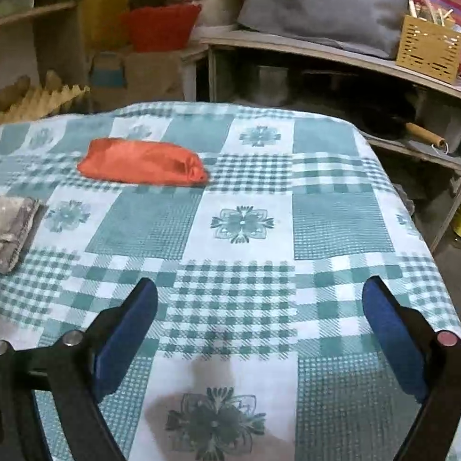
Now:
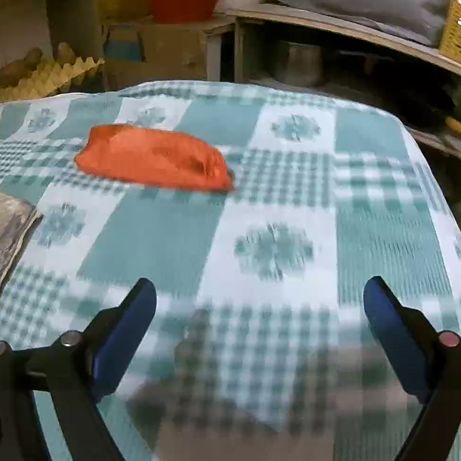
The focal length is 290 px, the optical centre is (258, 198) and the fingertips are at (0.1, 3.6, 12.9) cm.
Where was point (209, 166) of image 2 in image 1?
[189, 166]
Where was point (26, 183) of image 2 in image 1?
[33, 188]
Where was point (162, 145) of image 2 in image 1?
[150, 153]
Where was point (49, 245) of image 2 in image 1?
[60, 231]
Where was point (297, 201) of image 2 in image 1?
[260, 189]
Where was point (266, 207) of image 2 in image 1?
[235, 194]
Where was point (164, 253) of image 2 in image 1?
[155, 231]
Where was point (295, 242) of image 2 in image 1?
[259, 217]
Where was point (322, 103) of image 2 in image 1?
[283, 115]
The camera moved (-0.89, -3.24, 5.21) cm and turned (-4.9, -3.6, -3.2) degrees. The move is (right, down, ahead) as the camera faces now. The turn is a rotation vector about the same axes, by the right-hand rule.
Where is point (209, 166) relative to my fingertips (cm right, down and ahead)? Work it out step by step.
Same point in image 1: (189, 166)
Lens distortion: small
With the camera's turn undone = (189, 166) rotated by (4.9, 3.6, 3.2) degrees = (210, 138)
Disparity in y = 138 − 166 = -28 px
Pixels from centre = 138 − 198 = -60 px
Depth = (focal length × move down − pixels from centre × move ahead) ÷ disparity = (290 × (-3.24) − (-60) × 5.21) ÷ (-28) = (-939.6 − (-312.6)) ÷ (-28) = -627 ÷ (-28) = 22.4 cm
Right of the camera = (x − centre x) × depth ÷ focal length = (209 − 258) × 22.4 ÷ 290 = -3.8 cm
Down from the camera = (y − centre y) × depth ÷ focal length = (166 − 198) × 22.4 ÷ 290 = -2.5 cm
From the fingertips = (right, down, depth) − fingertips = (-3.8, -2.5, 22.4) − (0.1, 3.6, 12.9) = (-3.9, -6.1, 9.5) cm
Would the fingertips close on that exact spot? no
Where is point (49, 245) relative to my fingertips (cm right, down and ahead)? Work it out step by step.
Same point in image 1: (60, 231)
Lens distortion: too large to triangulate
Depth by eye ≈ 16.6 cm
Right of the camera ≈ -15.0 cm
Down from the camera ≈ 3.4 cm
From the fingertips = (right, down, depth) − fingertips = (-15.0, 3.4, 16.6) − (0.1, 3.6, 12.9) = (-15.1, -0.2, 3.7) cm
Would the fingertips close on that exact spot? no
